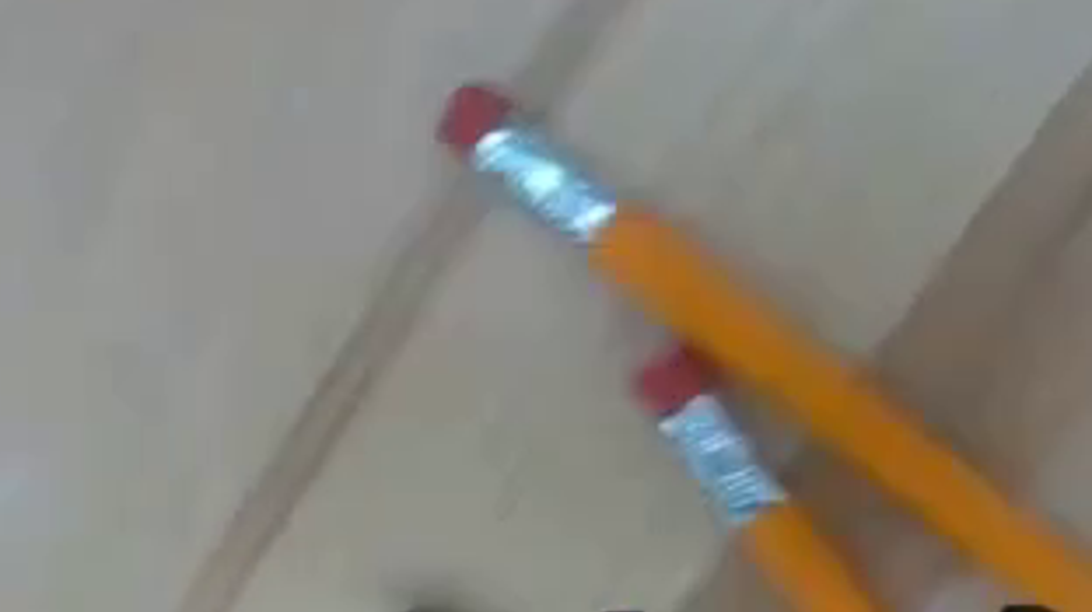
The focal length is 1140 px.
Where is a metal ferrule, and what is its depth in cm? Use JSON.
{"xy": [705, 435], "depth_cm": 12.7}
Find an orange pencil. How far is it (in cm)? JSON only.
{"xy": [649, 260], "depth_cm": 12.0}
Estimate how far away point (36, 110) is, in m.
0.121
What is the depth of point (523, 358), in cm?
12.7
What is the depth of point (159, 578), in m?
0.135
